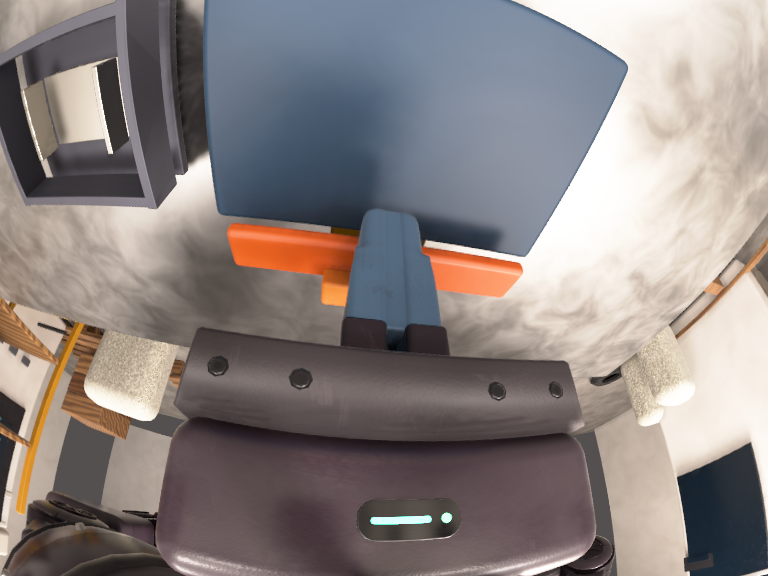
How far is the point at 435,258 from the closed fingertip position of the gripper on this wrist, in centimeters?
2.5

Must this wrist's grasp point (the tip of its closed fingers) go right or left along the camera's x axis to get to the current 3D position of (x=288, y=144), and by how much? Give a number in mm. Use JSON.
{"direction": "left", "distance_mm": 39}

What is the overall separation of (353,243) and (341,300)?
0.097 feet

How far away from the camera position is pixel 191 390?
0.05m

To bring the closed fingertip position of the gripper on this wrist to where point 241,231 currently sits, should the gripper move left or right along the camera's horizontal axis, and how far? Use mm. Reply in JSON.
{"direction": "left", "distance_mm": 60}

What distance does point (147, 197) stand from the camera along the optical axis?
0.15 m

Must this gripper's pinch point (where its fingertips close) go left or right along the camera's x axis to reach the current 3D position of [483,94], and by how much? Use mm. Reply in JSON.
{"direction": "right", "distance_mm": 38}

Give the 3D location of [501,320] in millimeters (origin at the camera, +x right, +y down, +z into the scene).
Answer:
(133, 37, 345)

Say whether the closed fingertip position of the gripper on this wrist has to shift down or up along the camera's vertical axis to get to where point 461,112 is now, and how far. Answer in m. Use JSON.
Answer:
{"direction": "up", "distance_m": 0.051}

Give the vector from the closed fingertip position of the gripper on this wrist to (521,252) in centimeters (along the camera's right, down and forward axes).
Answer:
(7.6, -0.3, 3.5)

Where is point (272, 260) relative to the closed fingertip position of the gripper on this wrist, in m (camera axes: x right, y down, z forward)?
(-0.050, 0.004, 0.010)

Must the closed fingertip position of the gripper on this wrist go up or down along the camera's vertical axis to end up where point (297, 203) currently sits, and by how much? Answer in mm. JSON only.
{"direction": "up", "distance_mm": 23}

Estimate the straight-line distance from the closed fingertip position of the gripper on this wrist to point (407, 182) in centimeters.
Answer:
3.1

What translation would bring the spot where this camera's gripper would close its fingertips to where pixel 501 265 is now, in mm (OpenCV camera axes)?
(56, 6, 14)

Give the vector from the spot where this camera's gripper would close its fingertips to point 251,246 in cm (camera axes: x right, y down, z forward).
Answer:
(-5.8, -0.2, 0.1)

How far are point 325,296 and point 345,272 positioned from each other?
0.58 inches

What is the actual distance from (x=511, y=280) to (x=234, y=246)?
5.18 inches

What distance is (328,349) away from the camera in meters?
0.07

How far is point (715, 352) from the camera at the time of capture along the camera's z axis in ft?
4.80

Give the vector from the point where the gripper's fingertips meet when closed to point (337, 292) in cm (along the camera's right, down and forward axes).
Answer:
(-2.0, 1.9, 1.3)
